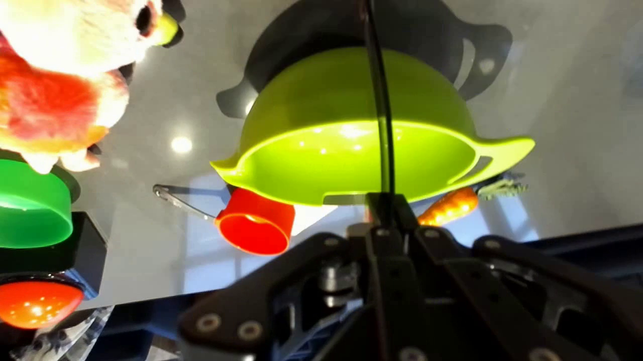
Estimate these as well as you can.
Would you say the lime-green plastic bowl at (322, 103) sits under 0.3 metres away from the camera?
yes
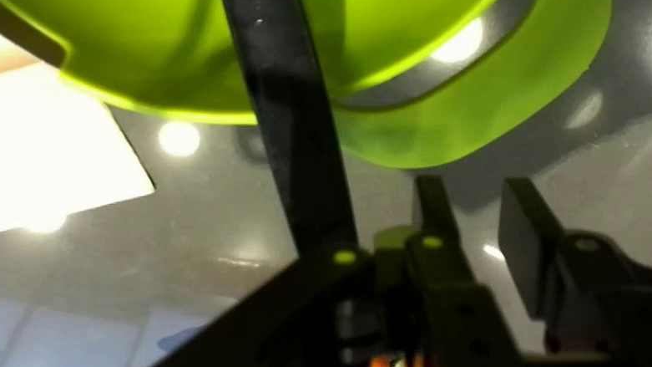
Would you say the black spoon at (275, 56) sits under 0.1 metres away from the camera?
no
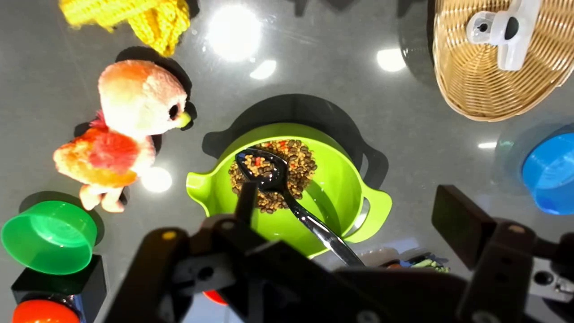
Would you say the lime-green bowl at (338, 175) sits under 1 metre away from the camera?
yes
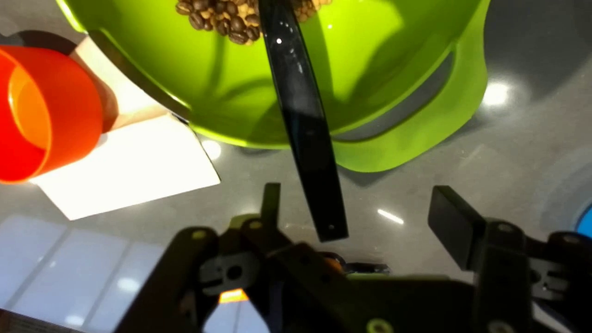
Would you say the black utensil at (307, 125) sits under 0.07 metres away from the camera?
no
